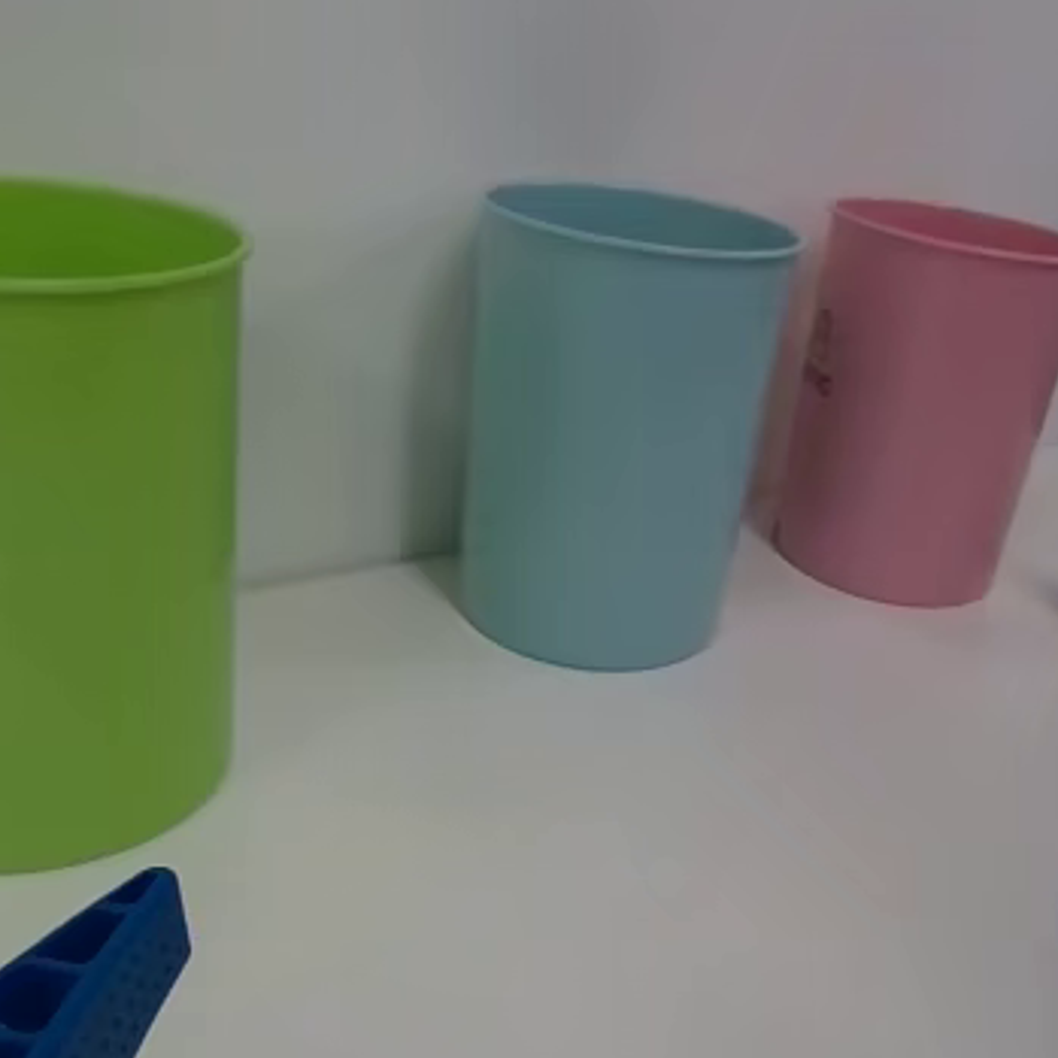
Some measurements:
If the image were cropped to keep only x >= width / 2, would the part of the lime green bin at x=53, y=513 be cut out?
yes
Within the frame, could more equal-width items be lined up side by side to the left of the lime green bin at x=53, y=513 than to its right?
no
